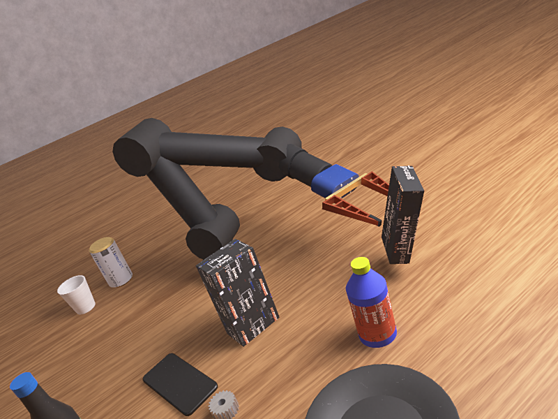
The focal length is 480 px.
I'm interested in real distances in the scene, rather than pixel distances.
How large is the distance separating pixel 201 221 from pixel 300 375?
416mm

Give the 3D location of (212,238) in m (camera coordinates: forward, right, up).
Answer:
(1.068, -0.149, -0.065)

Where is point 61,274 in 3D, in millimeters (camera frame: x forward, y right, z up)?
(1402, -638, -189)

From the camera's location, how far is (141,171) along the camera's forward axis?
3.360ft

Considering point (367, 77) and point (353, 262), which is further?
point (367, 77)

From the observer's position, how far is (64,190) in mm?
2027

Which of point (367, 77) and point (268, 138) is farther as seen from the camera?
point (367, 77)

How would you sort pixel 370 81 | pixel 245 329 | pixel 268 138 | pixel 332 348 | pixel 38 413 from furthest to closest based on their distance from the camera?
pixel 370 81, pixel 268 138, pixel 245 329, pixel 332 348, pixel 38 413

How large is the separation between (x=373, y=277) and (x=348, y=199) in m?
0.530

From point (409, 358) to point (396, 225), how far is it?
0.237 m

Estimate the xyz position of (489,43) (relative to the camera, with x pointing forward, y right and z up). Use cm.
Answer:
(209.0, 91.8, 72.3)

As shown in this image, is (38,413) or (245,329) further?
(245,329)

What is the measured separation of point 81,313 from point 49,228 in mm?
657

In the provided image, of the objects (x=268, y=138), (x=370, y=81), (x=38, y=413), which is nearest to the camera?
(x=38, y=413)

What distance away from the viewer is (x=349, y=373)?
0.784 meters

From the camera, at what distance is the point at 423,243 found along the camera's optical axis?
1.047 metres

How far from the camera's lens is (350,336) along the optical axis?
87.8 cm

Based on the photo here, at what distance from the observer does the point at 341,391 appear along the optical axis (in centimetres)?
76.6

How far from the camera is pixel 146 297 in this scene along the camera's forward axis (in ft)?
3.842

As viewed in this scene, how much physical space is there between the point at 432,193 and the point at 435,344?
497mm

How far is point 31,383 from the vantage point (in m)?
0.666

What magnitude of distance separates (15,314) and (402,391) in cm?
104.5

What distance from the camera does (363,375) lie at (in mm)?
777
